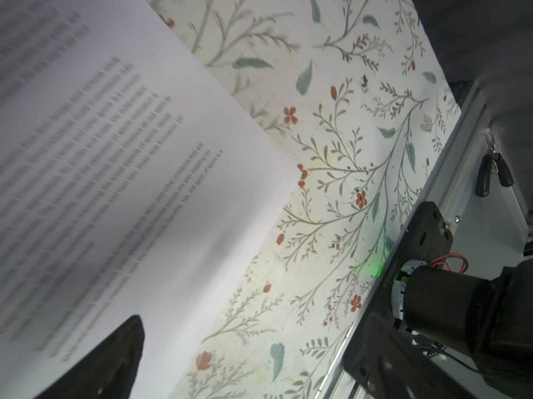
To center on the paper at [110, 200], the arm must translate left.
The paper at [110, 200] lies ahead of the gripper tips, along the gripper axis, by 5.4 cm.
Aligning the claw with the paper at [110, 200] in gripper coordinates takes 8.1 cm to the left and 3.0 cm up.
